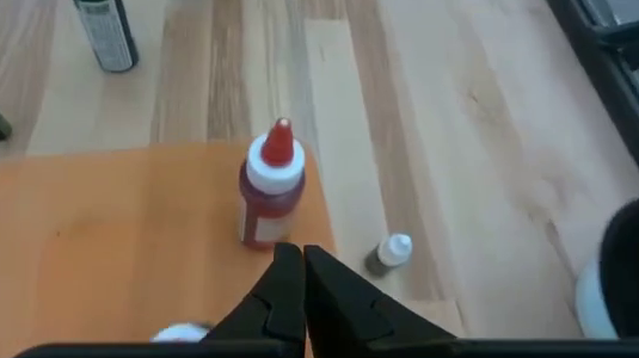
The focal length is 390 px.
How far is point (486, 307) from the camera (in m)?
0.259
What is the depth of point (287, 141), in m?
0.174
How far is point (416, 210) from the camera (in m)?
0.288
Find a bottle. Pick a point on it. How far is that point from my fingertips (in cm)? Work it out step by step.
Where the fingertips would meet: pixel (302, 258), depth ≈ 10.9 cm
Bottle: pixel (118, 44), depth ≈ 30.2 cm
Ahead = object depth − fingertip depth = 30.2 − 10.9 = 19.3 cm
Right of the fingertips ≈ -12.5 cm
Down from the fingertips ≈ -13.5 cm
Distance = √(ahead² + right² + down²) = √(19.3² + (-12.5)² + (-13.5)²) = 26.7 cm
